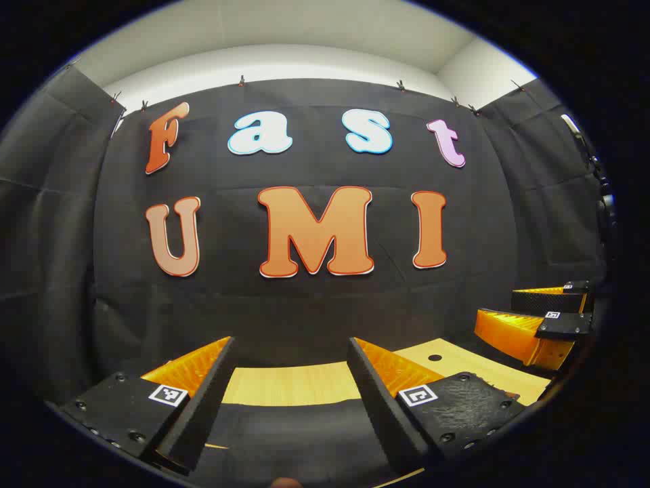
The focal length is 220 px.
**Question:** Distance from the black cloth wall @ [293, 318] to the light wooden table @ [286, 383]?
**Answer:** Around 0.266 metres.

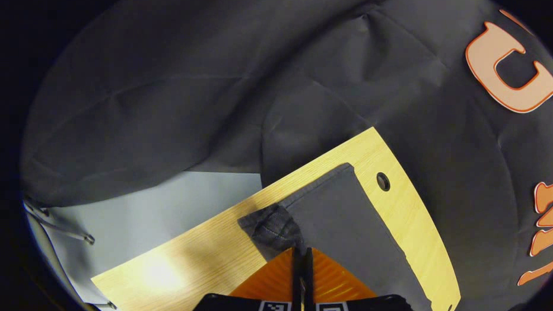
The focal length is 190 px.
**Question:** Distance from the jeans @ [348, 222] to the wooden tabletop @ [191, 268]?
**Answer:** Around 0.283 metres.

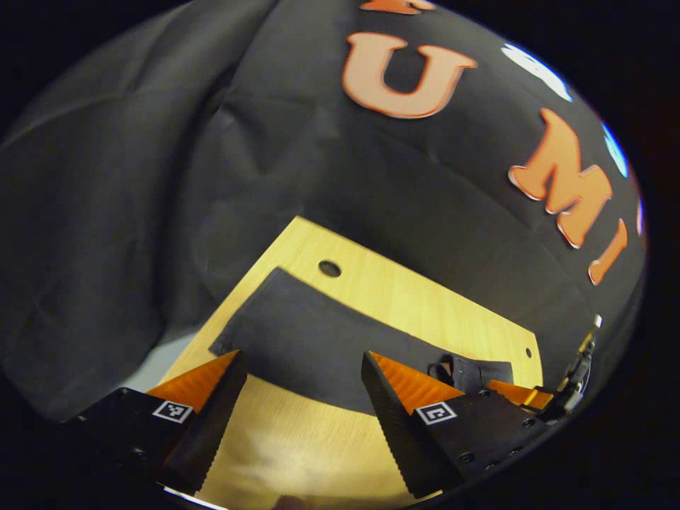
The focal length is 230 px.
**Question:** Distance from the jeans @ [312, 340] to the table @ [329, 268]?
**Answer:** Around 0.200 metres.

